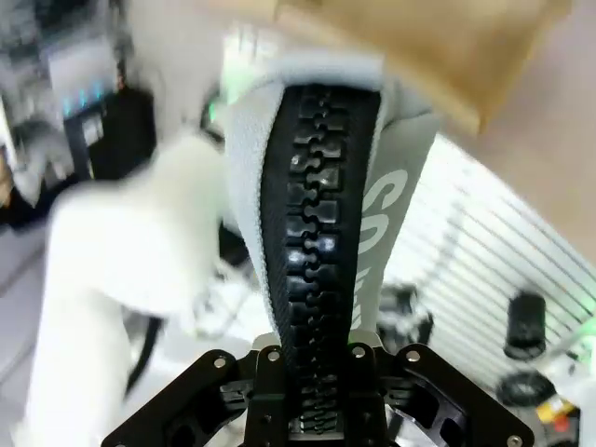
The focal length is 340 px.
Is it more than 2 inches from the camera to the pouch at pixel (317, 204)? Yes
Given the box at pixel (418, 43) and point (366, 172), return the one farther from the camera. The box at pixel (418, 43), it's more distant.
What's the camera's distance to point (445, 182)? Looks like 19.2 inches.
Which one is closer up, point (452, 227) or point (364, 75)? The nearer one is point (364, 75).
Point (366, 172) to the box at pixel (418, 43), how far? My estimate is 10.5 inches.
